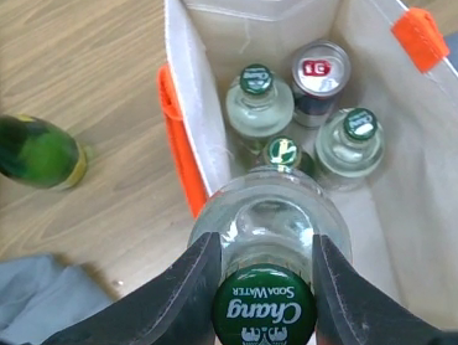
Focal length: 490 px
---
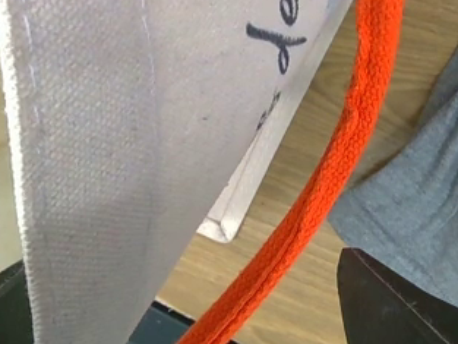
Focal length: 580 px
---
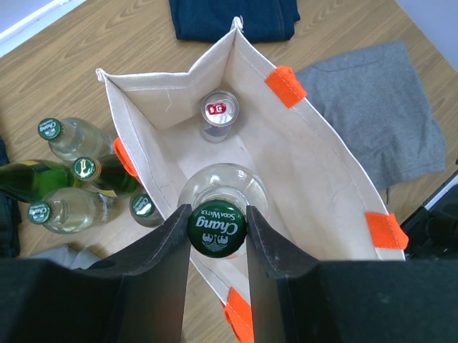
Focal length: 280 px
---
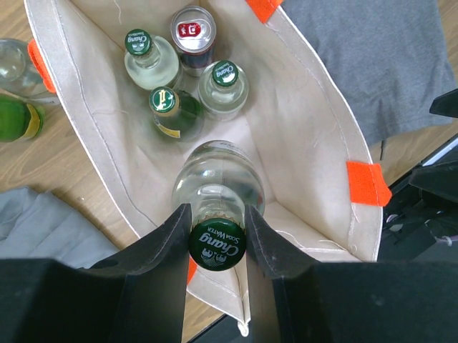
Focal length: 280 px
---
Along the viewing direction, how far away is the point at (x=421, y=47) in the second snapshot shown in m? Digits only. 0.282
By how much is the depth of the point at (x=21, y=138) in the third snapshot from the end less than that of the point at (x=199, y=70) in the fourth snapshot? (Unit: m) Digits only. 0.331
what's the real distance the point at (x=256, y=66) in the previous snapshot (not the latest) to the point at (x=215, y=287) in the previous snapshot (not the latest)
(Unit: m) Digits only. 0.270
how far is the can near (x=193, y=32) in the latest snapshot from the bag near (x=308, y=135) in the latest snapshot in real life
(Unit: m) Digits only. 0.175
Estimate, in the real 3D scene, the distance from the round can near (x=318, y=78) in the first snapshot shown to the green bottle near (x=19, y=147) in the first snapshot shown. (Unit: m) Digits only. 0.274
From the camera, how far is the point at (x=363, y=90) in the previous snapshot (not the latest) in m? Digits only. 0.510
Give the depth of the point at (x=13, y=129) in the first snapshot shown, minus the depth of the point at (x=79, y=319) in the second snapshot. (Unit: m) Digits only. 0.352
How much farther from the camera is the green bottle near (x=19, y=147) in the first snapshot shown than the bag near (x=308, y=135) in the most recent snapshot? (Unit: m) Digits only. 0.158
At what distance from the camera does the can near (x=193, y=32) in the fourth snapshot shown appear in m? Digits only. 0.318
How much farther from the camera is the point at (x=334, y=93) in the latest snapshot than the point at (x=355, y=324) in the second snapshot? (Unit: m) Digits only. 0.093
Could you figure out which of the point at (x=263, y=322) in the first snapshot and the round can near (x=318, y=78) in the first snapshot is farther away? round can near (x=318, y=78) in the first snapshot
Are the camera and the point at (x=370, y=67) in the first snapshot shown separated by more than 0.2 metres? yep
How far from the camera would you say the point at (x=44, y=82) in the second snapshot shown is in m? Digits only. 0.072
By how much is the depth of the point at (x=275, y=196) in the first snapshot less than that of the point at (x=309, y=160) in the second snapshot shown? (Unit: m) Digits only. 0.166
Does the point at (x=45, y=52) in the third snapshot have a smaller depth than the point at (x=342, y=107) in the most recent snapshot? nope
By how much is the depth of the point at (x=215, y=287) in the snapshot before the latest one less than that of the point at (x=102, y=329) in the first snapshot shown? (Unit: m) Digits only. 0.037
